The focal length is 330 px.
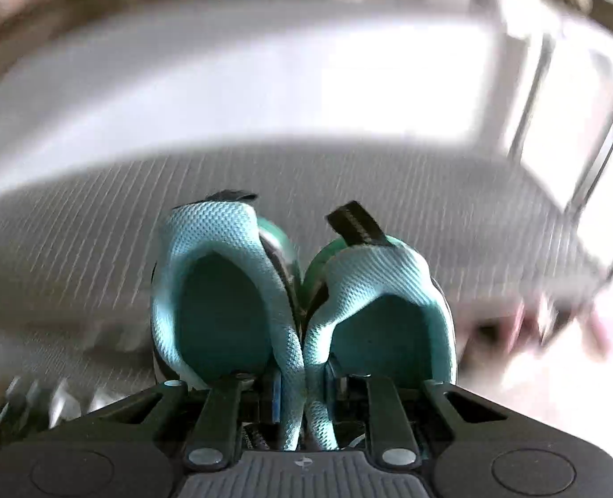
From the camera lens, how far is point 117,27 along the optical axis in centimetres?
30.3

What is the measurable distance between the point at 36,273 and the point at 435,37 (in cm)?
62.1

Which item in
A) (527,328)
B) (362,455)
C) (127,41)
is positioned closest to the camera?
(362,455)

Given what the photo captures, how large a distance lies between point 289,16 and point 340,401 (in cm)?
41.6

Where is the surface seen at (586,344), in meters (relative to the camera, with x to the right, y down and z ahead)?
(0.710, 0.221, 0.589)

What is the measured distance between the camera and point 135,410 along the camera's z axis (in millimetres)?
69

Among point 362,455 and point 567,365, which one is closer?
point 362,455

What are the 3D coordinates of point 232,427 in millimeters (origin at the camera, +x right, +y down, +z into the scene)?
(-16, 37, 61)

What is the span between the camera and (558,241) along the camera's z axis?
0.378m

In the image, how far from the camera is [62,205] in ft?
1.366

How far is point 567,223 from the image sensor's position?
1.339 ft

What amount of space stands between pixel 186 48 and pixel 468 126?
44.3cm

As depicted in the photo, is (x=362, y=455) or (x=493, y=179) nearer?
(x=362, y=455)

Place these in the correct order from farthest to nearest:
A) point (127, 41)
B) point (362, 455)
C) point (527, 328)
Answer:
point (527, 328) > point (127, 41) > point (362, 455)

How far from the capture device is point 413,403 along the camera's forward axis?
78 mm

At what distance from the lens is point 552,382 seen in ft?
1.763

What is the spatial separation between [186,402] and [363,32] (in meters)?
0.441

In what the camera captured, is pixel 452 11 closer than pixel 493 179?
Yes

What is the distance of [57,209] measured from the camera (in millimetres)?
409

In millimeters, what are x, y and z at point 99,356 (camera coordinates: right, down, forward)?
(-403, 200, 529)

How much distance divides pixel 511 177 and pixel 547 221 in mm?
103

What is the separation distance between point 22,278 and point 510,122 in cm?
79.5

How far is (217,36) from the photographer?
0.344m
